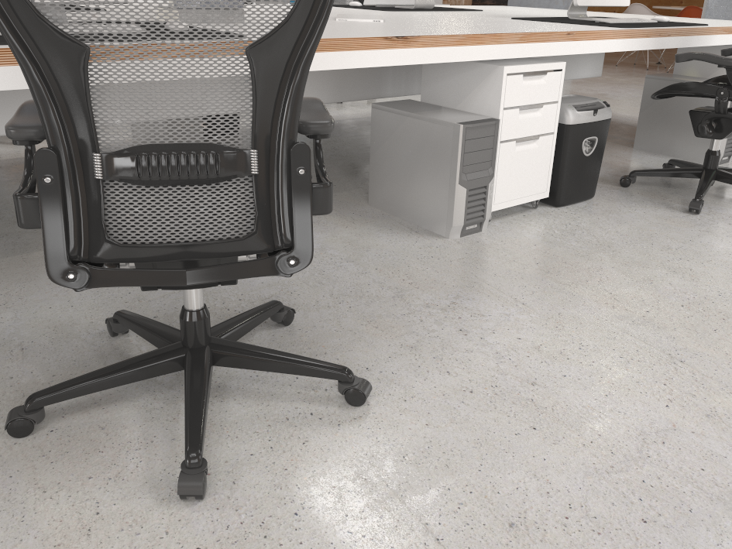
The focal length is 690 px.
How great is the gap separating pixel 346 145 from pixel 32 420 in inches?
115

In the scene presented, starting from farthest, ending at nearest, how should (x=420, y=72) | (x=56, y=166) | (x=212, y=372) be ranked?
(x=420, y=72)
(x=212, y=372)
(x=56, y=166)

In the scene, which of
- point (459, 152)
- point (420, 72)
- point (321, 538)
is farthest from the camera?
point (420, 72)

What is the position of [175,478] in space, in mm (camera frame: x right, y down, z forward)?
(-380, 407, 1392)

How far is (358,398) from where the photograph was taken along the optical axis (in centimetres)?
162

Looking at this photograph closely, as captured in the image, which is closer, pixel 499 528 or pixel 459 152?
pixel 499 528

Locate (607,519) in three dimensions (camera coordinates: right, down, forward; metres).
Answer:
(0.46, 0.47, 1.32)

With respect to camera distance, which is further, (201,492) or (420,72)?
(420,72)

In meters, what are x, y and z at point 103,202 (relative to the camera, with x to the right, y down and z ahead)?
(-0.46, -0.13, 1.21)

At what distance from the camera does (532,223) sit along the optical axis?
9.49 feet

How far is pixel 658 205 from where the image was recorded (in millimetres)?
3178

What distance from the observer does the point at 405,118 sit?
2.73 metres

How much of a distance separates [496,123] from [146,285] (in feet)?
5.76

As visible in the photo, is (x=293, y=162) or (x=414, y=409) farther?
(x=414, y=409)

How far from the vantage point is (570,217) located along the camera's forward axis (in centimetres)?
297

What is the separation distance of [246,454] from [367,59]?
51.5 inches

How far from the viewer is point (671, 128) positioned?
4067mm

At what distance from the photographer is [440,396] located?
168 centimetres

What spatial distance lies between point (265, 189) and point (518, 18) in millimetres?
2698

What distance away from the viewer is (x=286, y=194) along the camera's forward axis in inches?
51.0

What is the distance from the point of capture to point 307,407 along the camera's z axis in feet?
5.33

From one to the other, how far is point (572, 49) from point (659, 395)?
1651mm

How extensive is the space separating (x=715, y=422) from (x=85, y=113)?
151 cm
